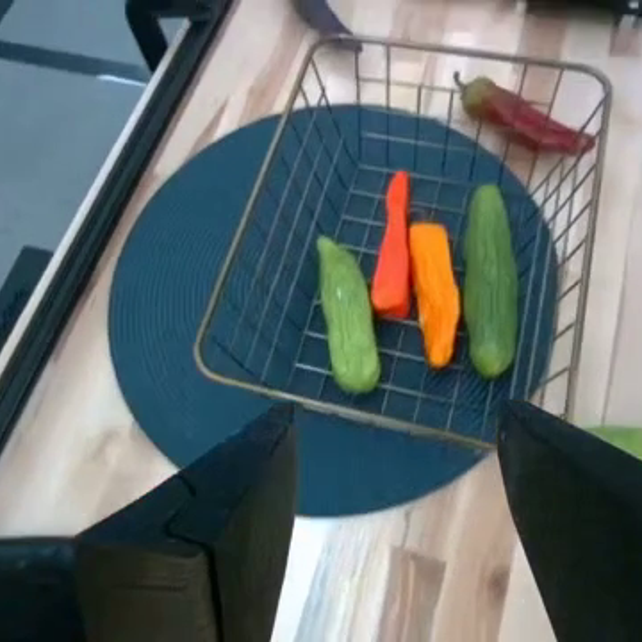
A stop to keep the carrot from being dragged toward the gripper should go on which side of the carrot, right or left, in the camera's view?
=> left
For the quickest grab of the carrot, should the gripper parked at the right or left edge of the picture be used?
=> right
